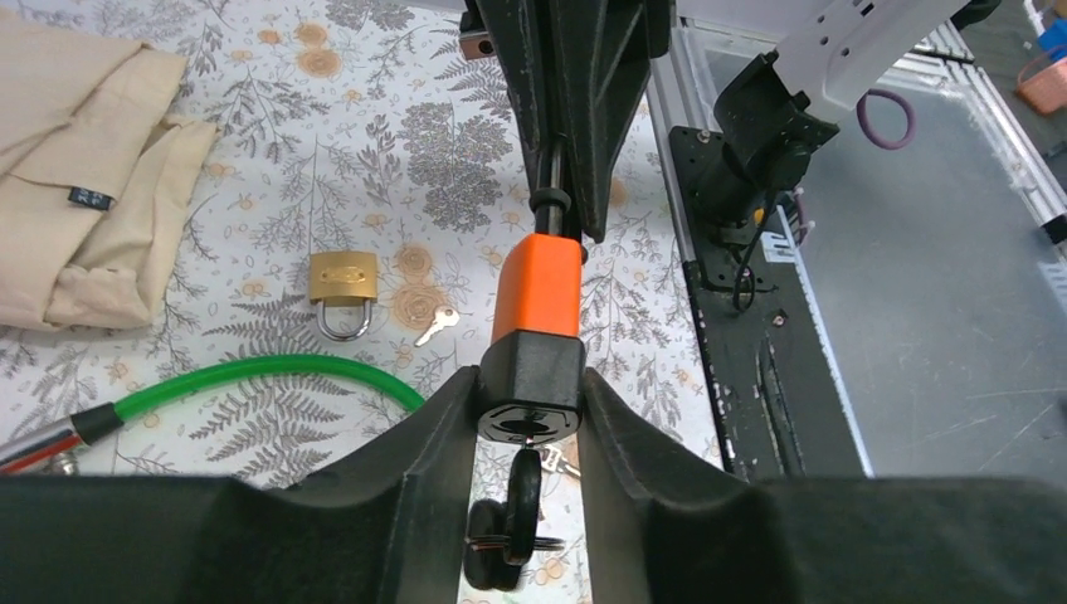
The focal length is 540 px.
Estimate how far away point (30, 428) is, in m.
0.323
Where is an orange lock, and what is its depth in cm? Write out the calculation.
Pixel: (540, 283)
Edges: (536, 331), (539, 234)
Size in pixels = sqrt((539 - 536)^2 + (331 - 234)^2) = 97 px
True size: about 2.3 cm
Distance = focal length * true size / size in pixels = 540 * 2.3 / 97 = 12.8 cm
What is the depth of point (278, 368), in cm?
36.7
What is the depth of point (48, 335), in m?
0.349
